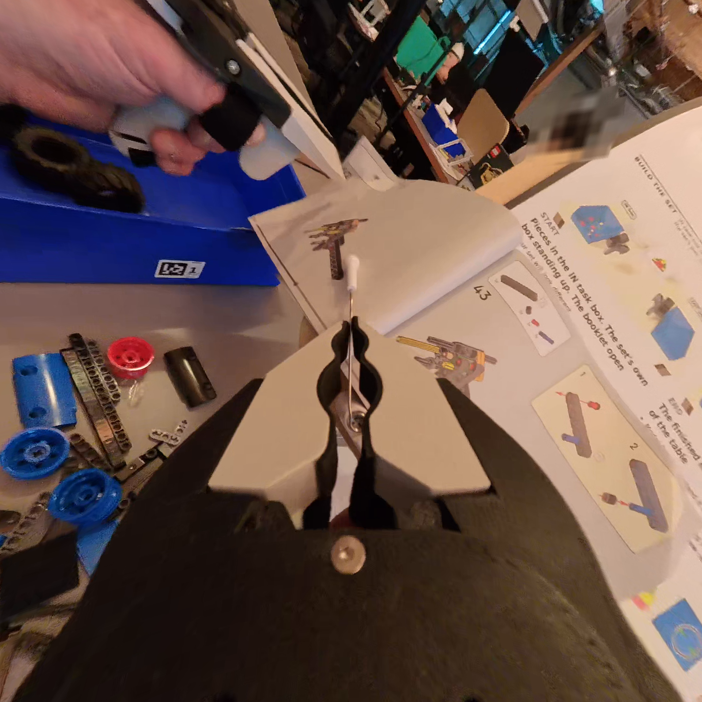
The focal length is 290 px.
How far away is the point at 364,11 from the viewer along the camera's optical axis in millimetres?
2172

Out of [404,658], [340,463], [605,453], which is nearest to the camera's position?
[404,658]

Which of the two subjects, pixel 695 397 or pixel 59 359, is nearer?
pixel 695 397

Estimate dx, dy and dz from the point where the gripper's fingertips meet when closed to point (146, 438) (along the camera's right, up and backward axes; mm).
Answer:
(-168, -86, -88)

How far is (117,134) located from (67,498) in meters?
0.240

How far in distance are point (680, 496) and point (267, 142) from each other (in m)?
0.334

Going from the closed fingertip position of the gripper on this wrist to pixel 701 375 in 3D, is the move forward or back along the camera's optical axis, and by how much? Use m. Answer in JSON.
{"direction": "forward", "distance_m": 0.021}

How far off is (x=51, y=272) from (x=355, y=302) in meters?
0.254

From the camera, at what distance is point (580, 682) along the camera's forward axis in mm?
38

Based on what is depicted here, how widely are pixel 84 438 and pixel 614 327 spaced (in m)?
0.356

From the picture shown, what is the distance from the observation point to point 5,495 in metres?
0.184

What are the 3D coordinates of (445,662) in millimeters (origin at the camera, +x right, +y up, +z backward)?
(12, -41, -39)

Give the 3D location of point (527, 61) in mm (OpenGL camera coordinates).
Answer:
(775, 1275, -1296)

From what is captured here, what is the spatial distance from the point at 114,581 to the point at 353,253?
0.567 ft

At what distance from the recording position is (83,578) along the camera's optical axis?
0.189 metres

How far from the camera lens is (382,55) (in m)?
0.672

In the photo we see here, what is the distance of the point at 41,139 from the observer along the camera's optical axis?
266 mm

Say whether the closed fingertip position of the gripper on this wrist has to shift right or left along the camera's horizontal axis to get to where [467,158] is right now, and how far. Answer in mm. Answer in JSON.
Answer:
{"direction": "right", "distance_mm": 662}

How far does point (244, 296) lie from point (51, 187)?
0.625 feet

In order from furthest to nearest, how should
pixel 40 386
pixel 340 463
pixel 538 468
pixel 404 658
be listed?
pixel 340 463 > pixel 40 386 > pixel 538 468 > pixel 404 658

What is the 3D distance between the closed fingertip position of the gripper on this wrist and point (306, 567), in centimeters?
11.6

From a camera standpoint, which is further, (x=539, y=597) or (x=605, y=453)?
(x=605, y=453)

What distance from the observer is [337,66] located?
1971 mm

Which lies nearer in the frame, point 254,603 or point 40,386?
point 254,603

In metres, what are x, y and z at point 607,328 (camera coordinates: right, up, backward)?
(0.150, 0.013, -0.172)

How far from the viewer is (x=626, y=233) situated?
18.0 centimetres

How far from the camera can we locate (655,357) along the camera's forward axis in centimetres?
17.3
